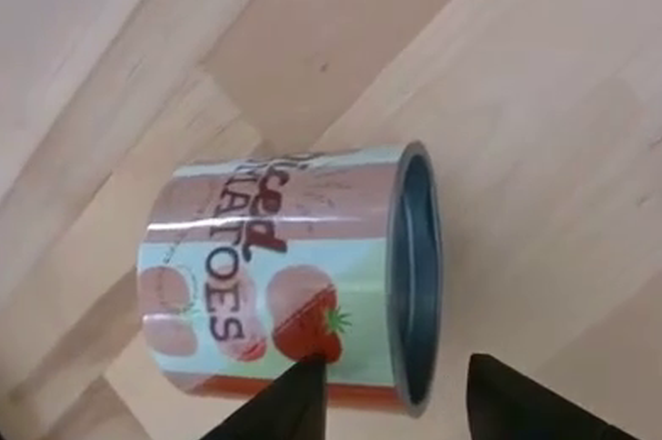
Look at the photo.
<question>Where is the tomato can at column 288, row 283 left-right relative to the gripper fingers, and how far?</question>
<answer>About 21 millimeters left.</answer>
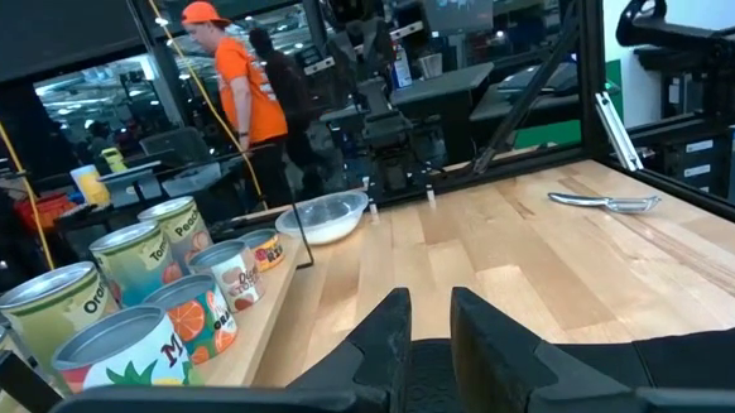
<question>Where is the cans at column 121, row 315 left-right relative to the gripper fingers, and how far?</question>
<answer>About 195 millimeters left.</answer>
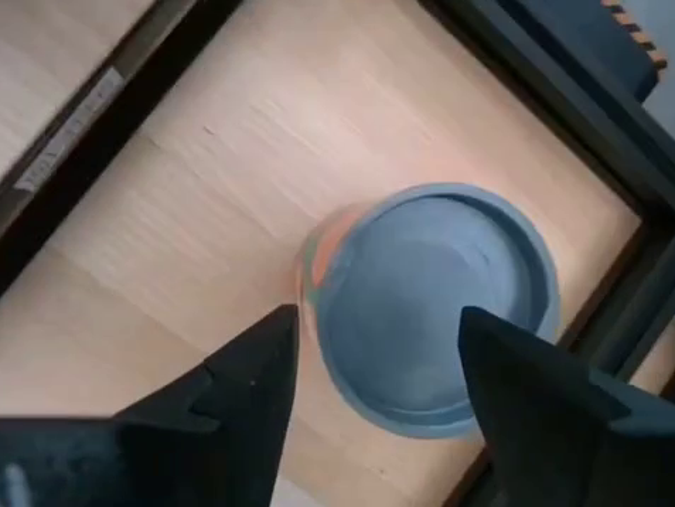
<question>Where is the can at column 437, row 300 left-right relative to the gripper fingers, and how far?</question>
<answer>About 15 millimeters right.</answer>
